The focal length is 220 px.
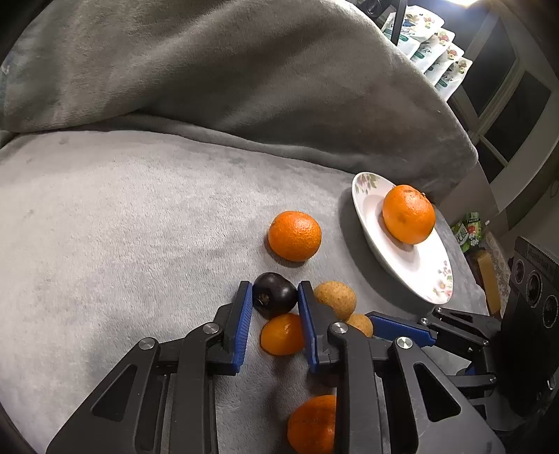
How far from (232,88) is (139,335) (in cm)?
21.8

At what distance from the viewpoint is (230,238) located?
14.4 centimetres

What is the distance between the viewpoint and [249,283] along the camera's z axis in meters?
0.12

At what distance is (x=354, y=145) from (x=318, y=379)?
0.911 feet

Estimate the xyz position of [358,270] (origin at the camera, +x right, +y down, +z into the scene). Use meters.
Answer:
(0.074, 0.034, 0.178)

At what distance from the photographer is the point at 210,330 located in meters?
0.08

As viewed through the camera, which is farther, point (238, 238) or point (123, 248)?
point (238, 238)

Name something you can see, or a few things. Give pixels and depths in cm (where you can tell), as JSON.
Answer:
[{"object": "plate", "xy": [360, 210]}, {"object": "grey blanket", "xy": [122, 210], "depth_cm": 11.8}, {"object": "loose orange", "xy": [294, 236], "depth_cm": 13.5}, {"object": "dark plum", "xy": [274, 295], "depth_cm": 11.3}, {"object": "small orange fruit", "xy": [281, 334], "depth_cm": 10.4}]

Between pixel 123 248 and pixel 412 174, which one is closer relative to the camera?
pixel 123 248

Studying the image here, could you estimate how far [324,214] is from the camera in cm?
20.1

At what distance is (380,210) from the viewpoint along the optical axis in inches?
9.71

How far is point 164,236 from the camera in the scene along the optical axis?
123mm

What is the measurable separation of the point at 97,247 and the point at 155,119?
14.6cm

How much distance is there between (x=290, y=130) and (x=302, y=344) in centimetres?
21.7

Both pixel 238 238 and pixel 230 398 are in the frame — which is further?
pixel 238 238

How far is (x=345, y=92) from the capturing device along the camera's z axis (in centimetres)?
18.5

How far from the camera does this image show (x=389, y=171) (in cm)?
31.8

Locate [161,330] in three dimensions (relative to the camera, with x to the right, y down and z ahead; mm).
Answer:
(-59, 51, 92)
